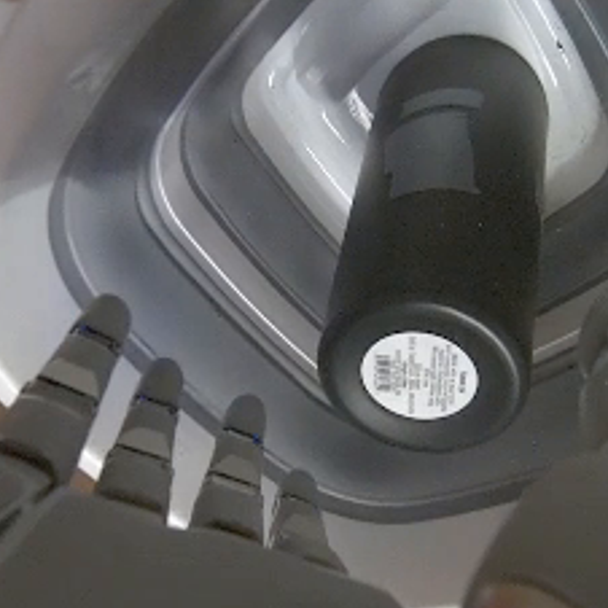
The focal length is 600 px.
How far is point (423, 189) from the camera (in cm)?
20.6
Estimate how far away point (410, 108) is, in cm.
24.7
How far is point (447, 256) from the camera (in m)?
0.18
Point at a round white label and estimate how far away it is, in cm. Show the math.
Pixel: (418, 367)
Endpoints: (361, 375), (477, 375)
Span in the image = 477 - 361 = 116 px
Real span ≈ 3.7 cm
Distance = focal length * real span / span in the image = 600 * 3.7 / 116 = 19.1 cm
